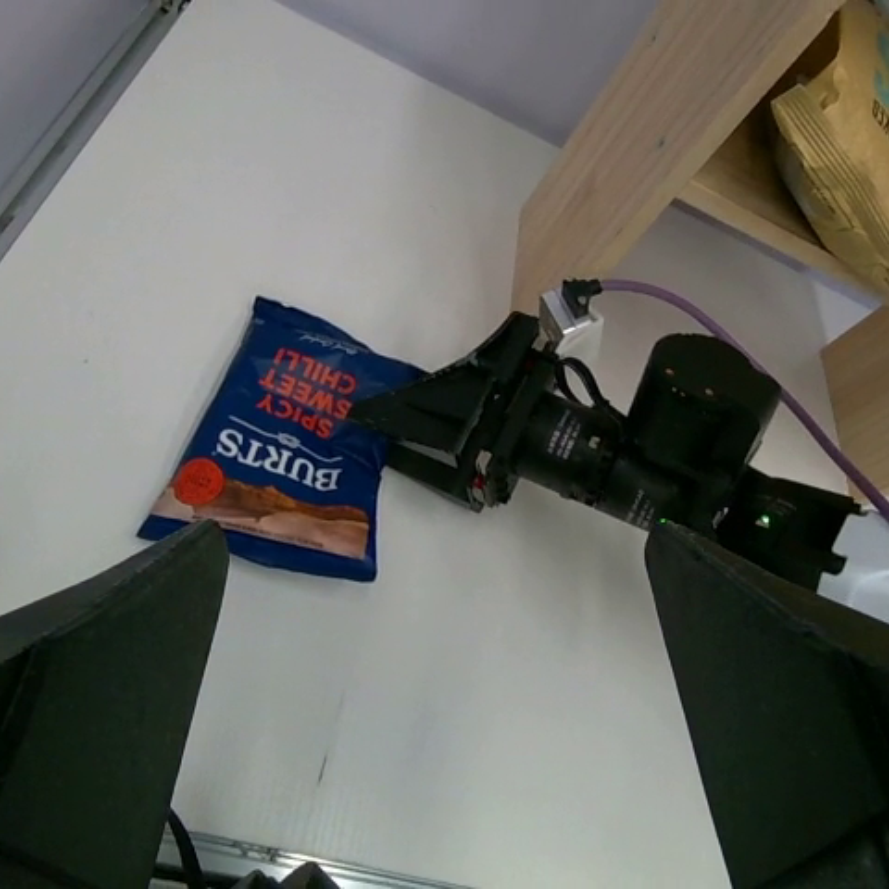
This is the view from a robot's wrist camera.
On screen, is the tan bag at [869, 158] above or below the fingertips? In the picture, the tan bag at [869, 158] is above the fingertips.
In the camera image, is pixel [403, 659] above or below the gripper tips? In the camera image, pixel [403, 659] is below the gripper tips.
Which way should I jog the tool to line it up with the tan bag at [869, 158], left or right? I'd say right.
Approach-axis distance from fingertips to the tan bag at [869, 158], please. Approximately 29.4 centimetres.
